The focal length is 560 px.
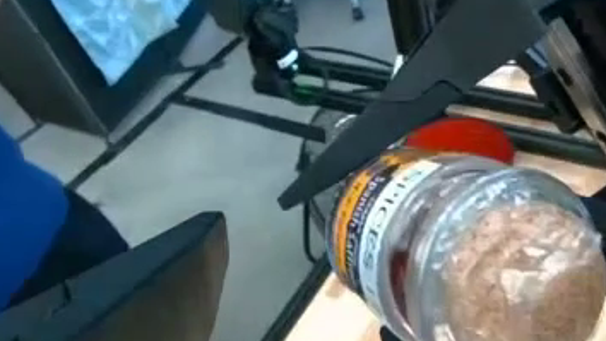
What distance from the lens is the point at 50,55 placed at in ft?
6.956

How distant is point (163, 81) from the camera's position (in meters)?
2.622

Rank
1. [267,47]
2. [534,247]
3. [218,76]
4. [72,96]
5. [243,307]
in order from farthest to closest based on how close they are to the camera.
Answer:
1. [218,76]
2. [72,96]
3. [243,307]
4. [267,47]
5. [534,247]

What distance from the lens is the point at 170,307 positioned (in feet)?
0.284

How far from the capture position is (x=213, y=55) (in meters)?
2.704

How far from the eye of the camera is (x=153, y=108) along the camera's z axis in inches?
98.60

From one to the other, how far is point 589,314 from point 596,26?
69mm

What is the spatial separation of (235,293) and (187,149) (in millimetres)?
760

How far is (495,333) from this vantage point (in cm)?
9.0

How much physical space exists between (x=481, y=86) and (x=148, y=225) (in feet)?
5.026

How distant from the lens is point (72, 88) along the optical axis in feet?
7.280

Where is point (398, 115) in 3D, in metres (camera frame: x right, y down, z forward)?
(0.023, -0.013, 0.131)

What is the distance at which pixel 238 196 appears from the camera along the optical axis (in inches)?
76.08

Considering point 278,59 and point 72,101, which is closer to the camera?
point 278,59

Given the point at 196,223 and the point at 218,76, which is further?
the point at 218,76

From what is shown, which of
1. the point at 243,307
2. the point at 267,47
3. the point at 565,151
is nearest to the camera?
the point at 565,151

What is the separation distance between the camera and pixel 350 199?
12.5 centimetres

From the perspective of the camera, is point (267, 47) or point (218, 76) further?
point (218, 76)

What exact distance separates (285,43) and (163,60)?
6.549 feet

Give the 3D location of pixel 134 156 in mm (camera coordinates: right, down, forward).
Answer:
(-648, -57, 2286)

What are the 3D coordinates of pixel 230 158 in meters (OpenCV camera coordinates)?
(-0.257, -0.046, 2.097)

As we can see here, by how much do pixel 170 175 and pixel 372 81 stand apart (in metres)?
1.516

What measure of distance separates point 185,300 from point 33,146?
8.715 feet
